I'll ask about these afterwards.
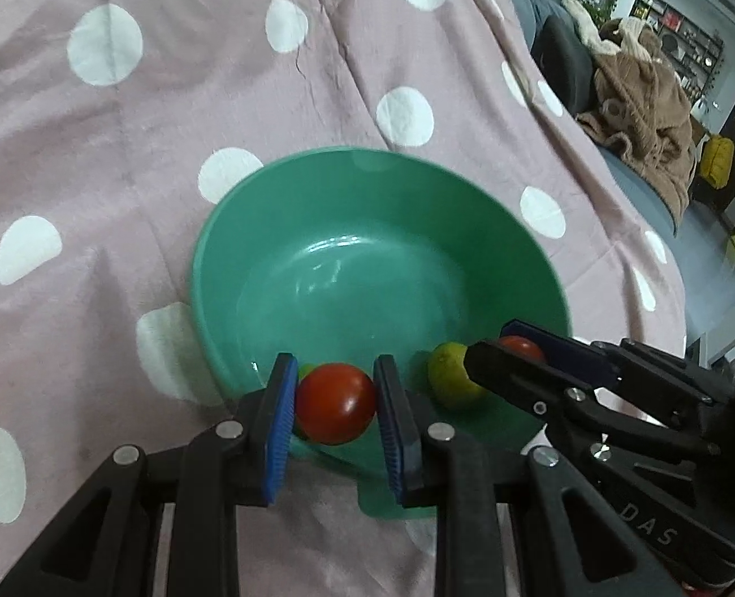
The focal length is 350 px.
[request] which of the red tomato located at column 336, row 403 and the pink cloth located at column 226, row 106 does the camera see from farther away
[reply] The pink cloth.
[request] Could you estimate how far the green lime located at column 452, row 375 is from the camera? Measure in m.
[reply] Depth: 0.196m.
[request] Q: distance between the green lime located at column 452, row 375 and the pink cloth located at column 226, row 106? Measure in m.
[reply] About 0.307m, straight-line.
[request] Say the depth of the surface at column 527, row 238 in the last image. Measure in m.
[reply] Looks like 0.210m.
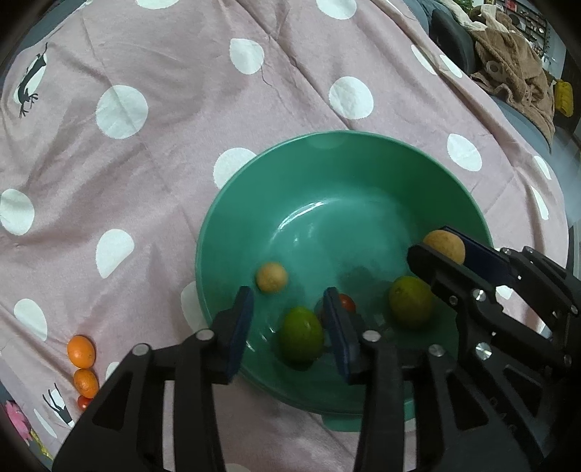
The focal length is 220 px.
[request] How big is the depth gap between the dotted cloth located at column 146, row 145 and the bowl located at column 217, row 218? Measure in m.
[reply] Roughly 0.066m.
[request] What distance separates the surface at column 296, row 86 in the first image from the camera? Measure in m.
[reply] Looks like 0.315m.
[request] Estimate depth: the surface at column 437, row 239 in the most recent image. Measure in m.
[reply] 0.099m.
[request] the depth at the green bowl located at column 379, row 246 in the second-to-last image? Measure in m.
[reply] Maybe 0.267m.
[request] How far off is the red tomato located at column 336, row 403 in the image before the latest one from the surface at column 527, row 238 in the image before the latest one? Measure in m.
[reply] About 0.171m, straight-line.
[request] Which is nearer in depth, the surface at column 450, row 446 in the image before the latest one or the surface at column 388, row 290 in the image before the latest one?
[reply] I'd say the surface at column 450, row 446 in the image before the latest one.
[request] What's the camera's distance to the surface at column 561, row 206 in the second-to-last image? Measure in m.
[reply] Approximately 0.372m.
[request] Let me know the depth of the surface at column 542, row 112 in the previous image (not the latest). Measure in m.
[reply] Around 0.370m.
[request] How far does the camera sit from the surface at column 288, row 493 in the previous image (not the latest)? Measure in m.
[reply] The camera is 0.148m from the surface at column 288, row 493 in the previous image (not the latest).
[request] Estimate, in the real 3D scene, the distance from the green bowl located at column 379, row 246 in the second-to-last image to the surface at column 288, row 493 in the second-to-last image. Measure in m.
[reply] Estimated: 0.186m.
